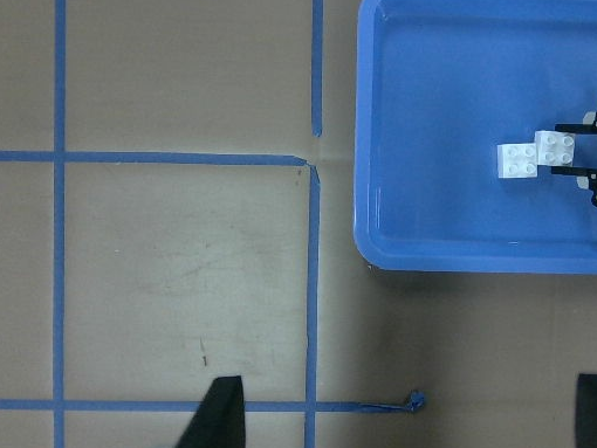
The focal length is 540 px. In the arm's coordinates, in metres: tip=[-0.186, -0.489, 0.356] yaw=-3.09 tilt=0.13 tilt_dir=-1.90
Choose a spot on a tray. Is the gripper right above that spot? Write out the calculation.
Tray: pixel (469, 66)
Spot straight below the gripper: (369, 253)
Offset right in the picture ≈ 0.102 m
Offset up in the picture ≈ 0.175 m
Picture right, in the arm's axes = (cos(yaw), sin(yaw)) = (cos(-3.09), sin(-3.09)) = (-0.999, -0.052)
Picture up, in the arm's axes = (-sin(yaw), cos(yaw)) = (0.052, -0.999)
Move = offset right × picture right + offset up × picture up = 0.102 × (-0.999, -0.052) + 0.175 × (0.052, -0.999) = (-0.093, -0.180) m
Goal = tip + move = (-0.186, -0.489) + (-0.093, -0.180) = (-0.279, -0.669) m
Distance to move = √((-0.093)² + (-0.180)²) = 0.203 m
Lined up (within 0.02 m)? 0.203 ≥ 0.02, so no
